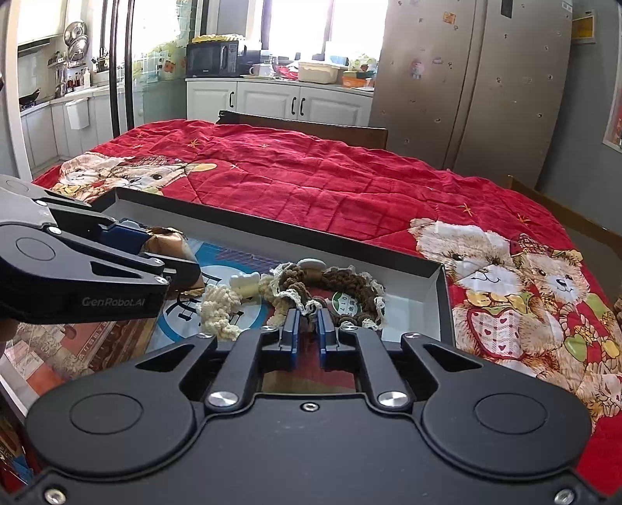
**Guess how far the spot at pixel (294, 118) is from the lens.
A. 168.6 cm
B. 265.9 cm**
A.

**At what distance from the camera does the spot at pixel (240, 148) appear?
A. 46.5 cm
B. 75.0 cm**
A.

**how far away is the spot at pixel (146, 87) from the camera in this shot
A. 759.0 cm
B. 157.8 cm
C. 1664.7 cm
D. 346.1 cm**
B.

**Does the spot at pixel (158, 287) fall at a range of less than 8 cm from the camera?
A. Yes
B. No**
B.

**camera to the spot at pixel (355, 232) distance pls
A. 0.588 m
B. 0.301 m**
B.

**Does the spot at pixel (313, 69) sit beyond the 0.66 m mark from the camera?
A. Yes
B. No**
A.

